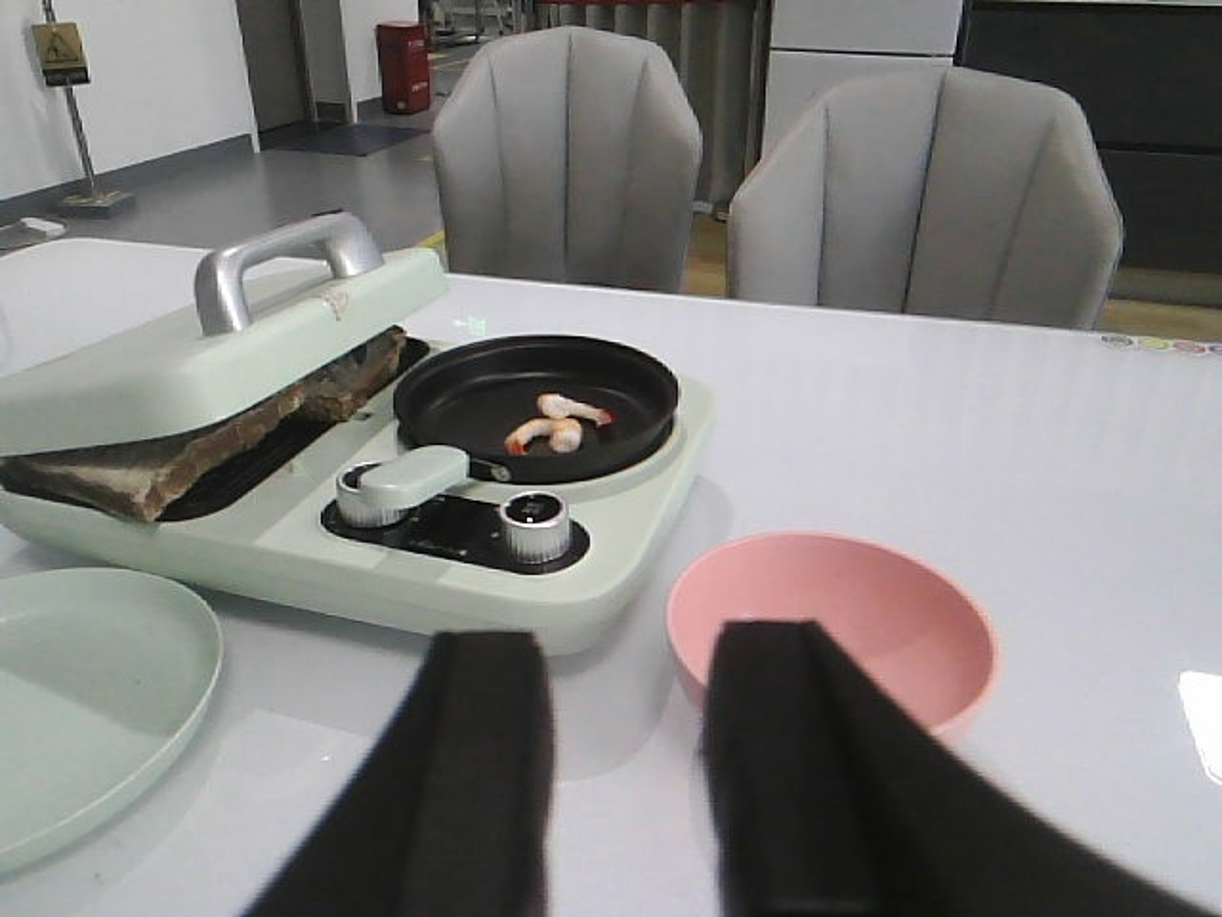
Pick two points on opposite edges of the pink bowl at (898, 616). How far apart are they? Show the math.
Actual span ≈ 13.0 cm
Edge pixels: (668, 605), (995, 651)
Apparent span = √((995 − 668)² + (651 − 605)²) = 330 px
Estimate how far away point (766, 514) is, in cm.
56.8
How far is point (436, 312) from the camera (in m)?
0.876
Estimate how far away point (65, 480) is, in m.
0.461
